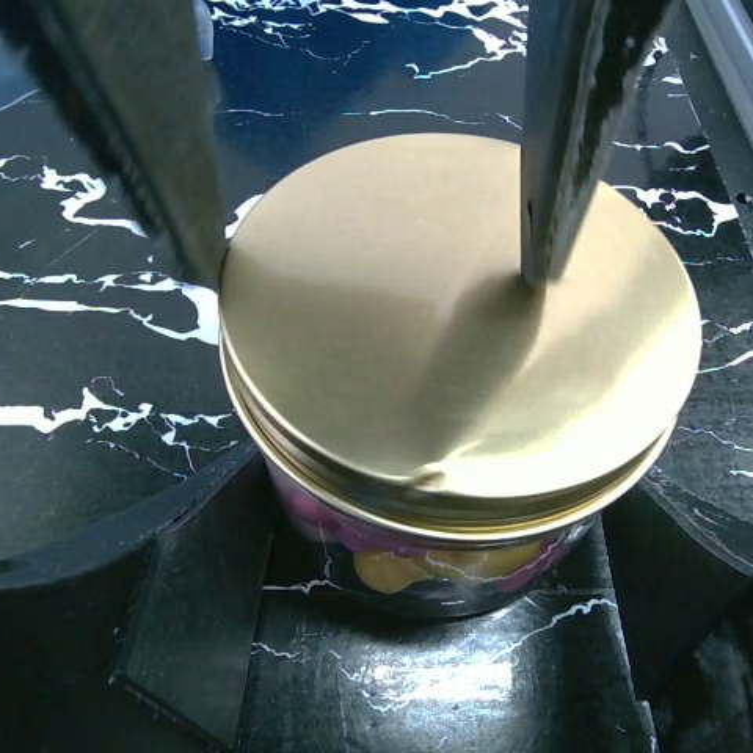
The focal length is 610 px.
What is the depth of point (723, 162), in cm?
27.2
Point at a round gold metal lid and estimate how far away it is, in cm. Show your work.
Pixel: (394, 344)
Opposite edges: (229, 254), (690, 383)
Apparent size = √((690 − 229)² + (383 − 254)²) = 479 px
Physical size ≈ 7.8 cm
Depth = focal length × physical size / apparent size = 610 × 7.8 / 479 = 9.9 cm
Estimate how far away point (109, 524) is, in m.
0.090
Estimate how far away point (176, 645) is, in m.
0.090
